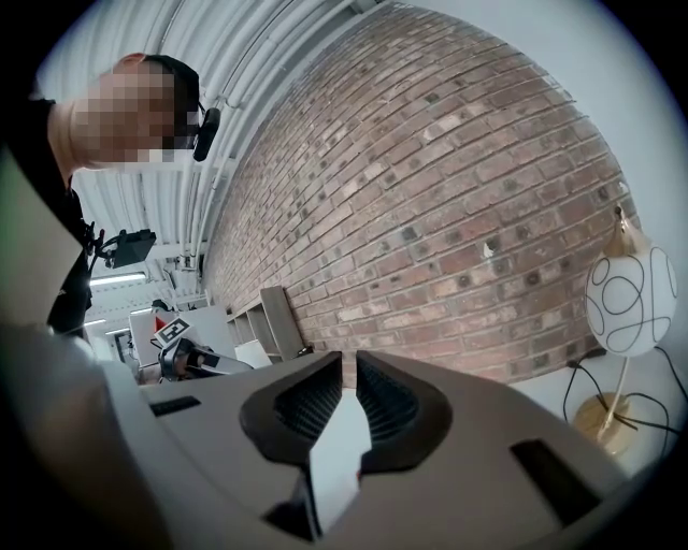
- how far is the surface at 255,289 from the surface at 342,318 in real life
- That's roughly 79.8 cm.
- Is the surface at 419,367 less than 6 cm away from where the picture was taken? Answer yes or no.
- No
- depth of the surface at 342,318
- Depth: 61.8 cm.
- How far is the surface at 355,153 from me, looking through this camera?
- The depth is 48.7 cm.
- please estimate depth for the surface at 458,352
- That's 38.2 cm.
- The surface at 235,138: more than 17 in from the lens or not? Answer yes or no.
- Yes
